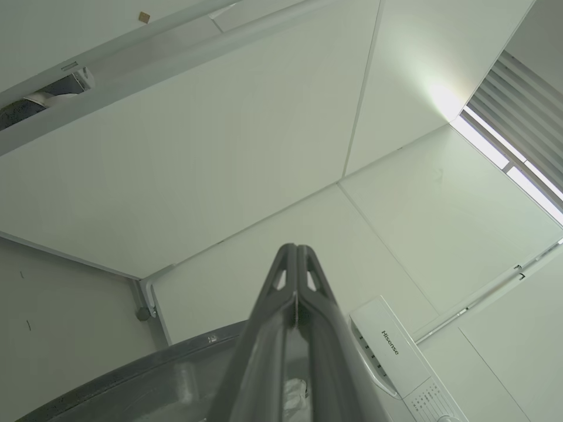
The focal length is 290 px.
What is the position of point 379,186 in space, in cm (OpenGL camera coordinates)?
(39.7, 9.6, -114.4)

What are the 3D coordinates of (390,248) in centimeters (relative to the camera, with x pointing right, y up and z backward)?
(39.7, -13.9, -103.4)

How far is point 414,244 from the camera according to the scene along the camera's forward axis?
102.5cm

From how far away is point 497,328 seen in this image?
34.52 inches

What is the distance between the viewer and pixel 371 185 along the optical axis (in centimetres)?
114.9

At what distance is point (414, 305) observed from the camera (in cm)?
93.9

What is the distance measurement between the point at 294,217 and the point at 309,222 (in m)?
0.06

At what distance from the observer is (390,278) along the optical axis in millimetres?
988

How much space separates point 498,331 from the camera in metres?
0.87

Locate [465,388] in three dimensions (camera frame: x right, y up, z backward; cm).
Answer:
(55.7, -53.8, -83.1)

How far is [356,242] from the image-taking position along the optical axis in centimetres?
106.0

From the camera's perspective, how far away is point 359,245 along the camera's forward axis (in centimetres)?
105.5

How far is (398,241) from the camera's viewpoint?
103.8cm
